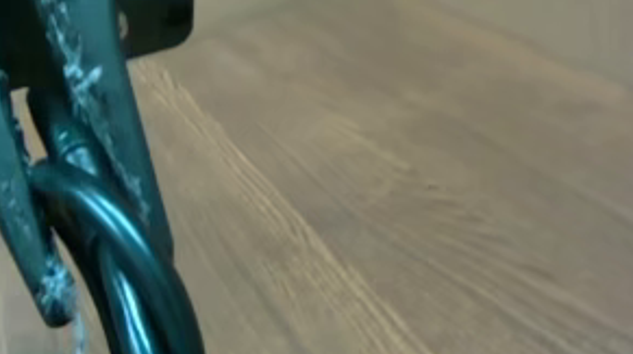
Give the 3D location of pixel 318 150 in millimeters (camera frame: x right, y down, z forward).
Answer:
(0, -28, 754)

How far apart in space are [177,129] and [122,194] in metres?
0.750

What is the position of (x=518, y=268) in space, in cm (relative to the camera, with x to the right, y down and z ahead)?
(15.4, 7.1, 57.7)

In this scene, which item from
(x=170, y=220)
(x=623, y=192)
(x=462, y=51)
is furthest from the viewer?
(x=462, y=51)

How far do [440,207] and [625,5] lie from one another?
0.982 ft

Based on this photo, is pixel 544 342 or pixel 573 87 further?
pixel 573 87

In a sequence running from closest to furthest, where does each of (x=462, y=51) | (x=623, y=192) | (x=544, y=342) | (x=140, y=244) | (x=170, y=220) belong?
(x=140, y=244) < (x=544, y=342) < (x=623, y=192) < (x=170, y=220) < (x=462, y=51)

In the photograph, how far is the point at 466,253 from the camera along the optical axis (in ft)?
1.961

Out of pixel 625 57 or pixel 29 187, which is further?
pixel 625 57

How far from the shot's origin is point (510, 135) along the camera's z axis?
2.406 feet

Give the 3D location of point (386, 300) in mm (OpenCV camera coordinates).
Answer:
(51, 96, 562)

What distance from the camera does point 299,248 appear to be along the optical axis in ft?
2.054

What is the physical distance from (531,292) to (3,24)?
0.484 meters

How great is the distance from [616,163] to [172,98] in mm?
512

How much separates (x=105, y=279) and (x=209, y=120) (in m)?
0.759

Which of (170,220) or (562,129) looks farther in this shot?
(562,129)

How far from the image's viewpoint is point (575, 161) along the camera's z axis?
2.240 ft

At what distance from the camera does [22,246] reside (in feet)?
0.302

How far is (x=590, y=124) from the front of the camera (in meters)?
0.731

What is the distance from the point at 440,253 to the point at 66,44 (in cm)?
52.5

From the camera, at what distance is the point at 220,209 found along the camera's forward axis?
686 millimetres

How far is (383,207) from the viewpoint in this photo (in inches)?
25.96

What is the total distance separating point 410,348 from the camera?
1.711 ft
